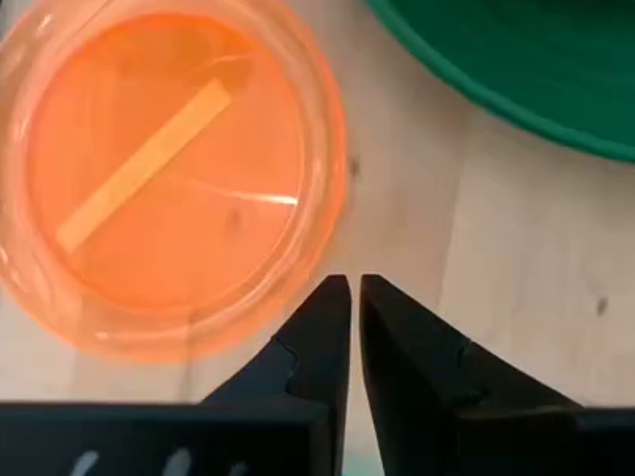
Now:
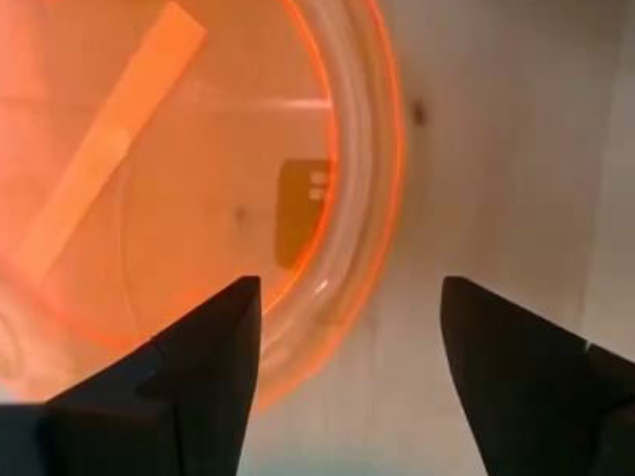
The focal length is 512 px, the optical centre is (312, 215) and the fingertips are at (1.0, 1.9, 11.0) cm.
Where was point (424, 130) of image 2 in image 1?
[356, 177]
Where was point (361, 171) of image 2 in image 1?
[315, 199]
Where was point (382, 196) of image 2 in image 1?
[325, 216]
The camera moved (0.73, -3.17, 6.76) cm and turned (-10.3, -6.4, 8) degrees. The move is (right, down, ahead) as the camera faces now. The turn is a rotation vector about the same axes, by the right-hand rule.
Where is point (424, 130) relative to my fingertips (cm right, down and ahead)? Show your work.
In image 1: (356, 177)
Lens distortion: small
With the camera's turn undone = (356, 177) rotated by (10.3, 6.4, -8) degrees = (404, 71)
Parallax in y = 71 - 130 = -59 px
Pixels from centre = 71 - 215 = -144 px
Depth = (focal length * move down - pixels from centre * move ahead) / parallax = (512 * (-3.17) - (-144) * 6.76) / (-59) = (-1623.04 - (-973.44)) / (-59) = -649.6 / (-59) = 11.0 cm
Right of the camera = (x - centre x) * depth / focal length = (424 - 312) * 11.0 / 512 = 2.4 cm
Down from the camera = (y - centre y) * depth / focal length = (130 - 215) * 11.0 / 512 = -1.8 cm
Offset = (right, down, depth) - fingertips = (2.4, -1.8, 11.0) - (1.0, 1.9, 11.0) = (1.4, -3.7, 0.0) cm
Between the fingers? no
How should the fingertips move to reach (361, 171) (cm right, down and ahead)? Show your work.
In image 1: (315, 199)
Lens distortion: small
With the camera's turn undone = (315, 199) rotated by (10.3, 6.4, -8) degrees = (364, 101)
Parallax in y = 101 - 171 = -70 px
Pixels from centre = 101 - 215 = -114 px
Depth = (focal length * move down - pixels from centre * move ahead) / parallax = (512 * (-3.17) - (-114) * 6.76) / (-70) = (-1623.04 - (-770.64)) / (-70) = -852.4 / (-70) = 12.2 cm
Right of the camera = (x - centre x) * depth / focal length = (361 - 312) * 12.2 / 512 = 1.2 cm
Down from the camera = (y - centre y) * depth / focal length = (171 - 215) * 12.2 / 512 = -1.0 cm
Offset = (right, down, depth) - fingertips = (1.2, -1.0, 12.2) - (1.0, 1.9, 11.0) = (0.2, -2.9, 1.2) cm
Between the fingers? no
